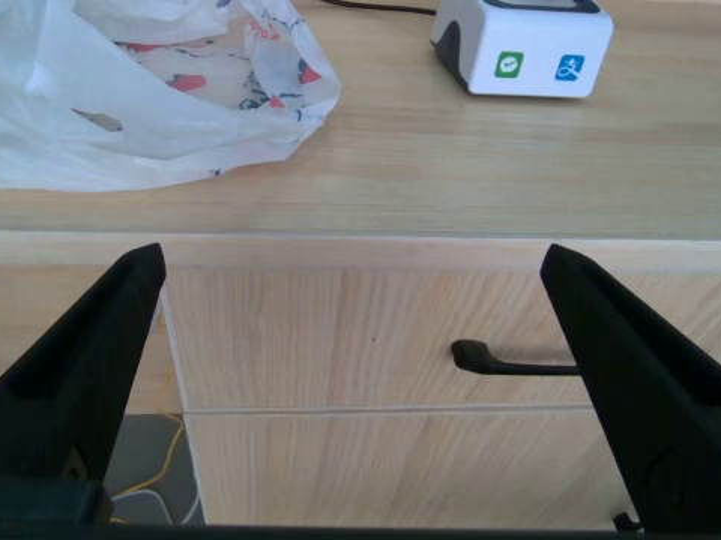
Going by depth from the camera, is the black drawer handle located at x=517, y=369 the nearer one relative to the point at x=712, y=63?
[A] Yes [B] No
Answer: [A] Yes
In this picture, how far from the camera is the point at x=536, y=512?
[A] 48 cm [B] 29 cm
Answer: [A] 48 cm
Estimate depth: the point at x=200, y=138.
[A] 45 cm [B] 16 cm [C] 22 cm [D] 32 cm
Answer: [C] 22 cm
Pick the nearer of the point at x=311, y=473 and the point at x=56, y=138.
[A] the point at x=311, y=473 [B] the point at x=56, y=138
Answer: [B] the point at x=56, y=138
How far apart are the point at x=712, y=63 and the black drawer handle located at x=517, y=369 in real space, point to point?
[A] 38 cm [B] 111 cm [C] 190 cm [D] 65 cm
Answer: [A] 38 cm
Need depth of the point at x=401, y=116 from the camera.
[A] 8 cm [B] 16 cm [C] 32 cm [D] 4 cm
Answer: [C] 32 cm
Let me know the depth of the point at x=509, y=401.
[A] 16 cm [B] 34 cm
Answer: [B] 34 cm
